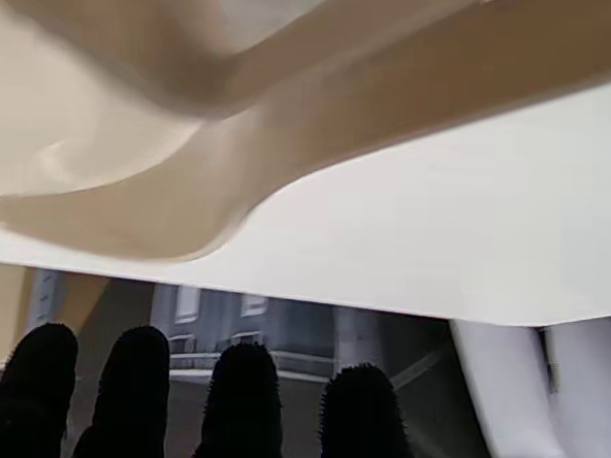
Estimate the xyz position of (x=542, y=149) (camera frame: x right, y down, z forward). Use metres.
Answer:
(0.086, -0.030, 0.248)

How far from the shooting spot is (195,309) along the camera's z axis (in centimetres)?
61.7

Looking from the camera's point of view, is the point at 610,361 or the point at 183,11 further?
the point at 610,361

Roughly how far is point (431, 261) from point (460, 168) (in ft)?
0.470

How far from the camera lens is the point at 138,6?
162mm

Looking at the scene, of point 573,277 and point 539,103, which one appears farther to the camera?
point 573,277

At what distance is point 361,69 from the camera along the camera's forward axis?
19.6 cm

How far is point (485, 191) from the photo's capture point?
0.953 ft

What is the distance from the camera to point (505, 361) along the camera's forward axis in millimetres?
692

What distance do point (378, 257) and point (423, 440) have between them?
0.348 m

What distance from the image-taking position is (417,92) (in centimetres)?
20.9

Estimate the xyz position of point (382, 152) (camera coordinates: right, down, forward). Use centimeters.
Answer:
(2.9, -3.2, 25.3)

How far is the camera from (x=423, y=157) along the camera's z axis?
0.257m

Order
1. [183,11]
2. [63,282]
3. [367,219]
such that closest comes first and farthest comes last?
[183,11] → [367,219] → [63,282]

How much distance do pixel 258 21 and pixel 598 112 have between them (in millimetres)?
121

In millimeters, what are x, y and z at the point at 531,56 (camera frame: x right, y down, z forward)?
(63, -51, 191)

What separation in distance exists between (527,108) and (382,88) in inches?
1.95

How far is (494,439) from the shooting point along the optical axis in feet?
2.220

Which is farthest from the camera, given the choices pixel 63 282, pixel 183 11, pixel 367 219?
pixel 63 282

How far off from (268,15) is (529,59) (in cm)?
7.9

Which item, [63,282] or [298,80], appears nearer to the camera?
[298,80]

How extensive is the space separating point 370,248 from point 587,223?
112 millimetres

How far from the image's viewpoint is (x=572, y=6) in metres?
0.171
